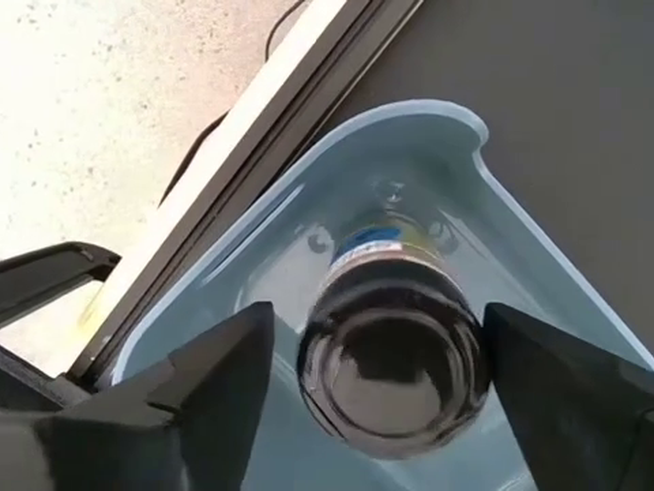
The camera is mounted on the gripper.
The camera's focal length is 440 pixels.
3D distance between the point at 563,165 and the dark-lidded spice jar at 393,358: 15 cm
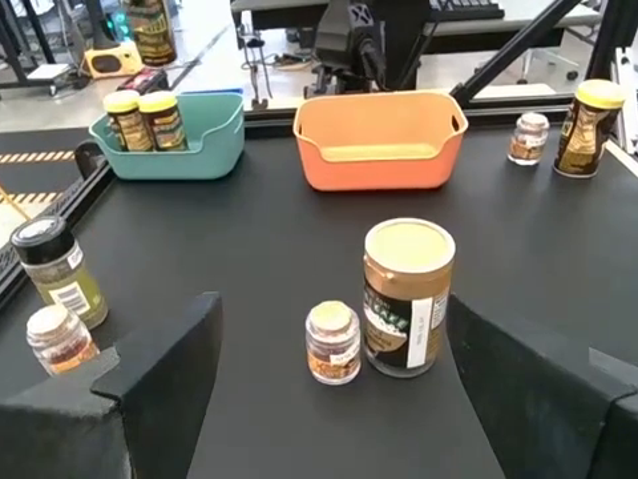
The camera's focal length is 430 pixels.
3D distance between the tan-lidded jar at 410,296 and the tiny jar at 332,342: 7 cm
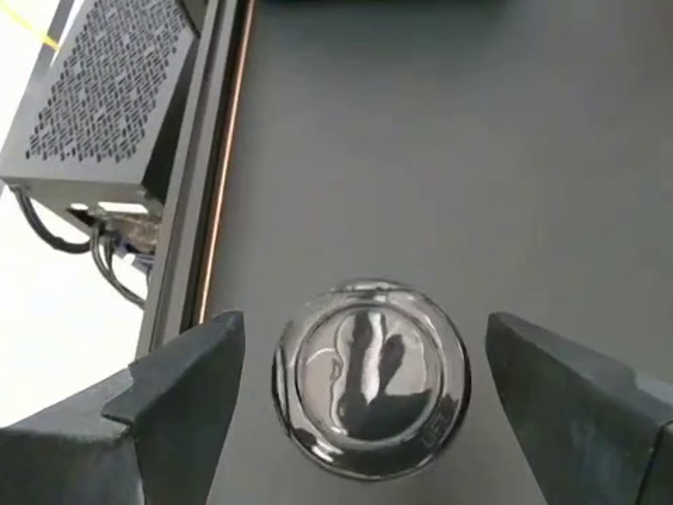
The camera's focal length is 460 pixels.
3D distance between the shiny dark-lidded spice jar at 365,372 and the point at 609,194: 18 cm
